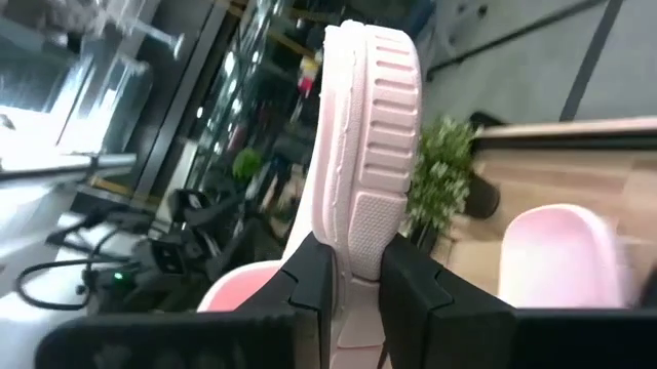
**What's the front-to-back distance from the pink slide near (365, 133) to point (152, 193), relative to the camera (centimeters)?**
451 cm.

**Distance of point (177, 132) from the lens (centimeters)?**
451 cm.

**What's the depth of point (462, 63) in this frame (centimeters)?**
252 cm.

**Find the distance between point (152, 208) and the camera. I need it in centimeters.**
461 cm.

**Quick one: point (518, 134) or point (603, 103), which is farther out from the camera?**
Point (603, 103).

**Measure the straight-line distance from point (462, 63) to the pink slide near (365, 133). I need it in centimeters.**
278 cm.

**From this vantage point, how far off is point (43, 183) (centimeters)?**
223 cm.

